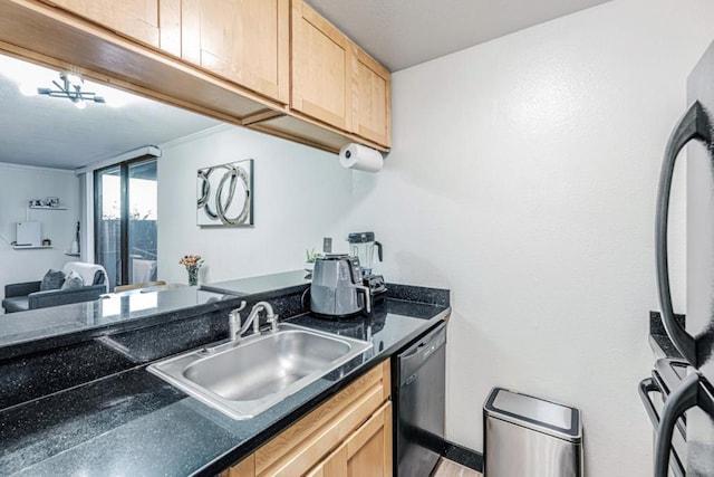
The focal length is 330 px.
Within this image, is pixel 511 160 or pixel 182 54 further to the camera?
pixel 511 160

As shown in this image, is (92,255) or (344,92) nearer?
(344,92)

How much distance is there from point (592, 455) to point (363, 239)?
151 centimetres

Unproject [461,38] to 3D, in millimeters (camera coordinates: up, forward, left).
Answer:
(1038, 1713, -542)

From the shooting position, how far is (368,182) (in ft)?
7.14

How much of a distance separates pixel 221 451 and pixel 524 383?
1522 millimetres

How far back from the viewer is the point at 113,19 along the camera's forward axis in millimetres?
854

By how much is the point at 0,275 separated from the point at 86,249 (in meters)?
1.10

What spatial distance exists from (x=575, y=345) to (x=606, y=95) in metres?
1.14

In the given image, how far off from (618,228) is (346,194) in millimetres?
1522

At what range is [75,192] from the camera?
571 cm

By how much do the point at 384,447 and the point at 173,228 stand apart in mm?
3488

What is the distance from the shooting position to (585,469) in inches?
60.0

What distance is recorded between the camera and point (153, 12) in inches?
36.6

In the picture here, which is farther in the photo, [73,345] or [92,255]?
[92,255]

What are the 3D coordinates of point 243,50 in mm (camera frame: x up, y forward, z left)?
(662, 1164, 400)

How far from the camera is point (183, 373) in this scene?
1107 mm

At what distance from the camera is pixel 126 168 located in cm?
467

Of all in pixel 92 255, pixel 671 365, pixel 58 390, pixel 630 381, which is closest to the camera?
pixel 671 365

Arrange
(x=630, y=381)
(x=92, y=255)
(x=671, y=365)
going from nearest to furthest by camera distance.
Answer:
1. (x=671, y=365)
2. (x=630, y=381)
3. (x=92, y=255)

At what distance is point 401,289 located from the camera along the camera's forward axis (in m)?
2.05

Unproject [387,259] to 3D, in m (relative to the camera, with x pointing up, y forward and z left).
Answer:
(-0.14, 2.12, -0.20)

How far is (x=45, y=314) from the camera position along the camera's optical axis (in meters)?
1.15
